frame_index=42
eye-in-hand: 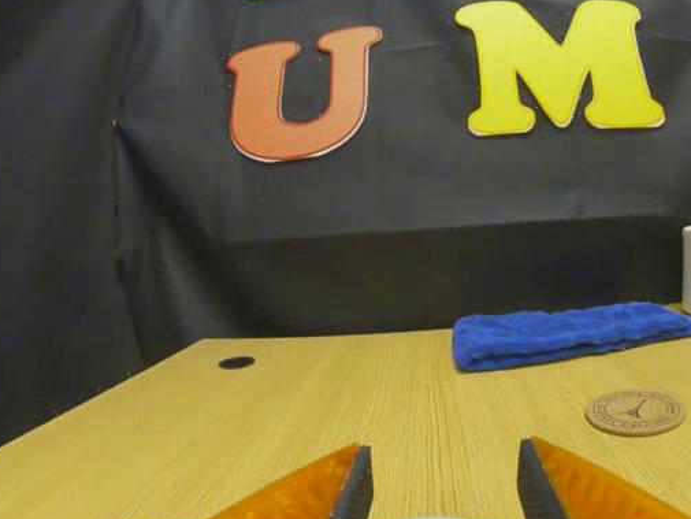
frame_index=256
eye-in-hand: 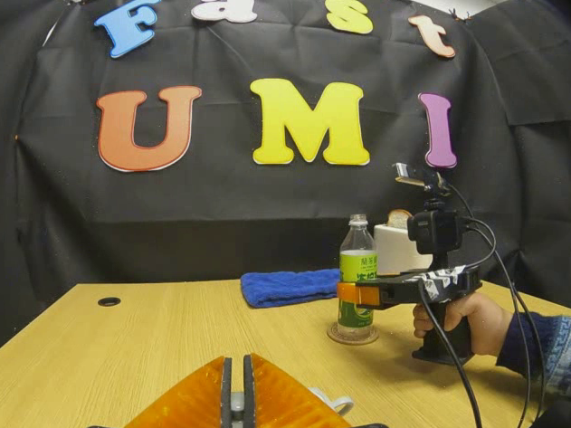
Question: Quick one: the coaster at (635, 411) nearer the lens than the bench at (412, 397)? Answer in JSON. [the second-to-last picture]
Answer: {"result": true}

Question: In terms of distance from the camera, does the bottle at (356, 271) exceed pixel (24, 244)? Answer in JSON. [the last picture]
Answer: {"result": false}

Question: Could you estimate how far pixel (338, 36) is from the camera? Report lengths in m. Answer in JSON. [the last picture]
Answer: {"result_m": 0.793}

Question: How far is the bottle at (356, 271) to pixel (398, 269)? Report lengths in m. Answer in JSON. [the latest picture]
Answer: {"result_m": 0.323}

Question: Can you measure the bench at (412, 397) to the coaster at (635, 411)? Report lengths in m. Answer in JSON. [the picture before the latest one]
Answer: {"result_m": 0.219}

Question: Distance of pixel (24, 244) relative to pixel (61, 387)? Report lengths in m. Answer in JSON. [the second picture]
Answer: {"result_m": 0.609}

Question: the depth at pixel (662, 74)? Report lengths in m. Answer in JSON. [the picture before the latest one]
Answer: {"result_m": 0.517}

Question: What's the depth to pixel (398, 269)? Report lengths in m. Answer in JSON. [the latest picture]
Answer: {"result_m": 0.657}

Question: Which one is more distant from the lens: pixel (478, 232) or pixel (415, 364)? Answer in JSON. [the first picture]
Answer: {"result": "pixel (478, 232)"}

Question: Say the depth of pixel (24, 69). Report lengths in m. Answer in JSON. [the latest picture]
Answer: {"result_m": 0.524}

